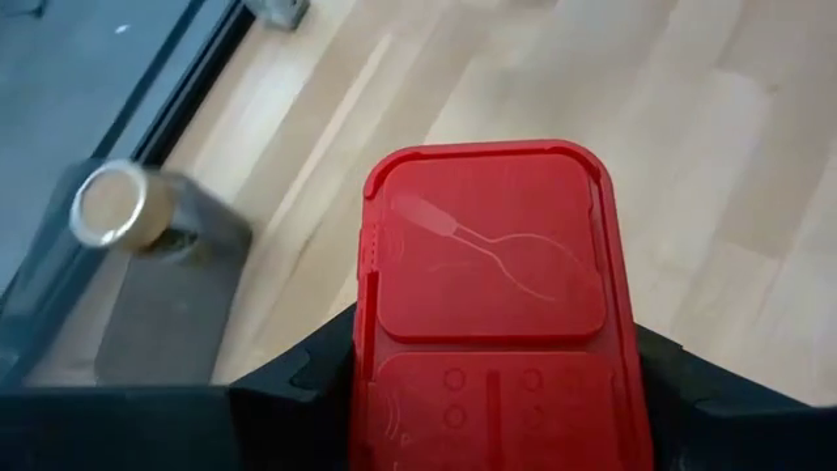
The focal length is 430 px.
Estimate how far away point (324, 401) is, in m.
0.063
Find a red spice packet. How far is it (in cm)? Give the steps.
Location: (491, 283)
Opposite edges: (357, 305), (631, 305)
Apparent size = 631 − 357 = 274 px
Actual size ≈ 4.6 cm
Distance = focal length × actual size ÷ apparent size = 430 × 4.6 ÷ 274 = 7.2 cm
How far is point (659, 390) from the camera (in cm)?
6.5
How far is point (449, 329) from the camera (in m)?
0.069
